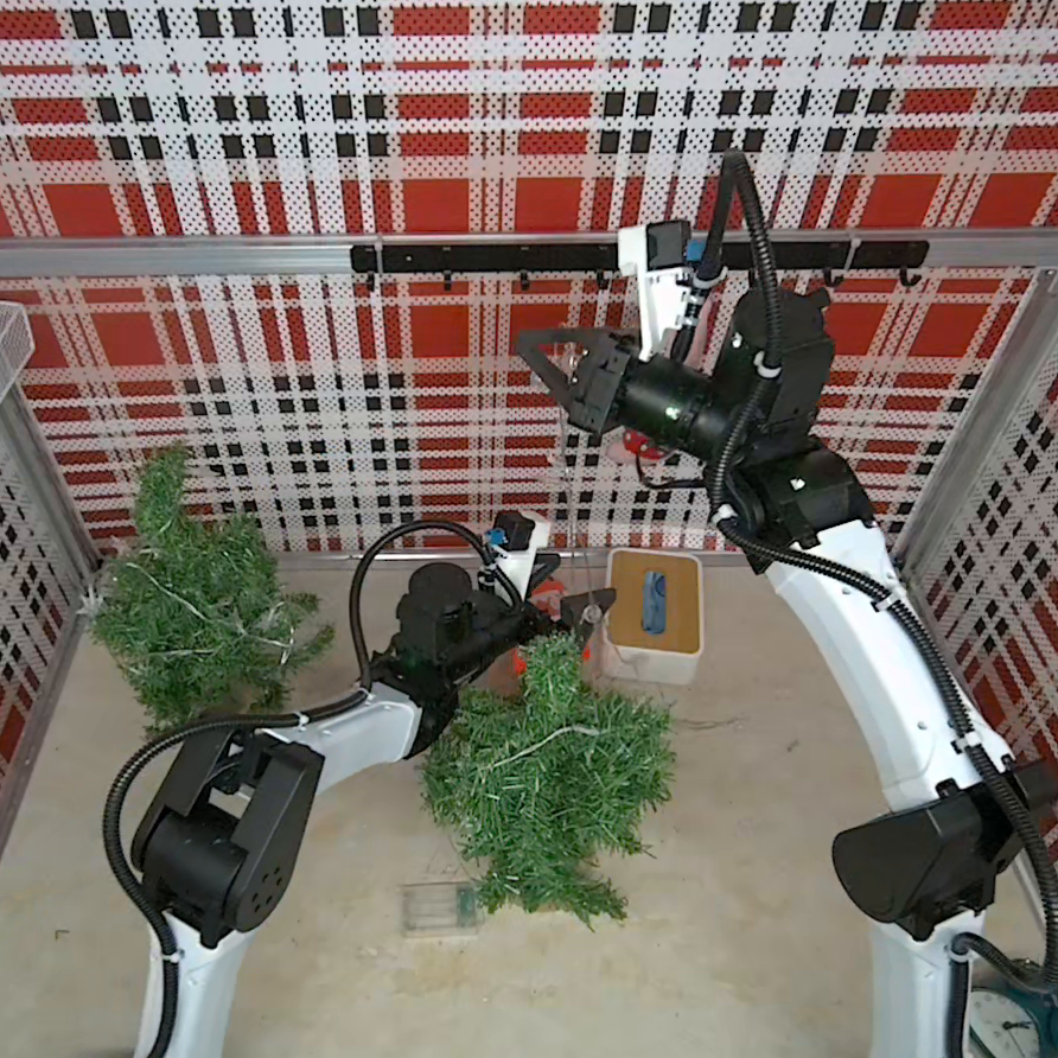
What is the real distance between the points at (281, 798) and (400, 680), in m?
0.25
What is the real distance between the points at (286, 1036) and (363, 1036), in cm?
7.6
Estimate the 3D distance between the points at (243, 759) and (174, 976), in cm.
15.1
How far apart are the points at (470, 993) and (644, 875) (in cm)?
22.2
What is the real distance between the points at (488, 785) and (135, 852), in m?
0.27
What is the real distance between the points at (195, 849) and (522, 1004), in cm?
43.7
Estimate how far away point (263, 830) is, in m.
0.55
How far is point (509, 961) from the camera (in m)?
0.87
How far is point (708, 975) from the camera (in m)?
0.87
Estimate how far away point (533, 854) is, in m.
0.71
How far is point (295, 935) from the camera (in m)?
0.89
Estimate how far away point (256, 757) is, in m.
0.60
